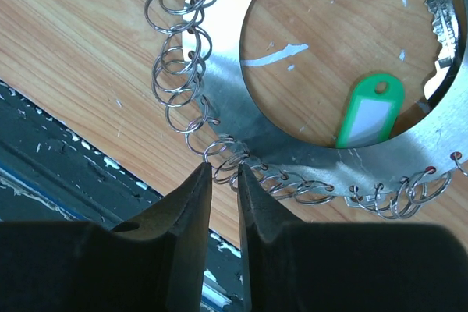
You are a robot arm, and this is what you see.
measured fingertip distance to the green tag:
3.1 in.
